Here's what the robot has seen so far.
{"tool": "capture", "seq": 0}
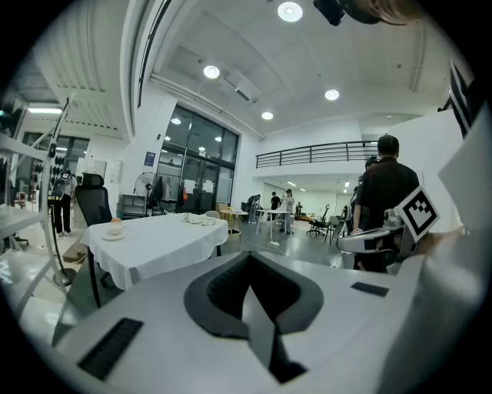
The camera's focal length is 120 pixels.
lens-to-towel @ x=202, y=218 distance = 4ft.
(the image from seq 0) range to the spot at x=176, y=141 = 12ft.
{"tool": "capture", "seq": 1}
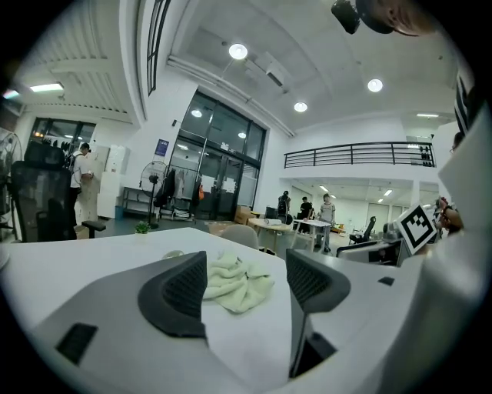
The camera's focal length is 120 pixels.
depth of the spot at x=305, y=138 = 15ft.
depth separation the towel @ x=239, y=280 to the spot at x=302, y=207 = 14ft.
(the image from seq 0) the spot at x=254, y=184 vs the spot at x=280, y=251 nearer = The spot at x=280, y=251.
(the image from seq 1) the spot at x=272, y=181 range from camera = 17ft.
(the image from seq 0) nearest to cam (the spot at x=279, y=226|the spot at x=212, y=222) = The spot at x=212, y=222.
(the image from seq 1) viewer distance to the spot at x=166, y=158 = 9ft.
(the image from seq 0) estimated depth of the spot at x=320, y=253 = 7ft.
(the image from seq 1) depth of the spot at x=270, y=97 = 13ft.
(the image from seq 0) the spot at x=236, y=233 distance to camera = 7ft.
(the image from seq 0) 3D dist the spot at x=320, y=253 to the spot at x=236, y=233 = 6ft.
